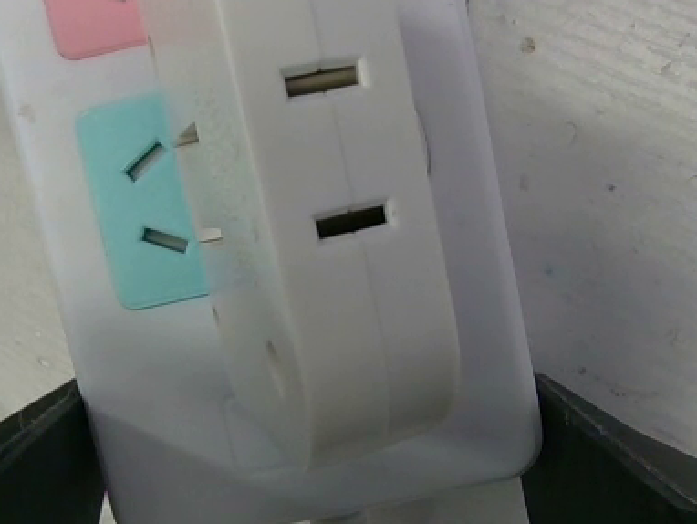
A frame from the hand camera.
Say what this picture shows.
A close-up of a white plug adapter with two flat slots sitting against a larger white piece that has teal and pink panels, with dark gripper fingers at the lower corners.

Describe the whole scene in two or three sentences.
A white adapter with rounded edges and two flat slots is in front of a larger white piece with a teal slotted panel and part of a pink panel. Dark gripper fingers are visible on either side near the bottom. The background is a pale, scuffed surface with small specks.

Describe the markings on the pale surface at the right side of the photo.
Small dark specks and scuffs

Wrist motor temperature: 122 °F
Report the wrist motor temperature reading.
The wrist motor temperature is 122 °F.

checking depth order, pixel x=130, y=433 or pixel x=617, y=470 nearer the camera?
pixel x=617, y=470

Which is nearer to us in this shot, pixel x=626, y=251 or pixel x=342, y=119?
pixel x=342, y=119

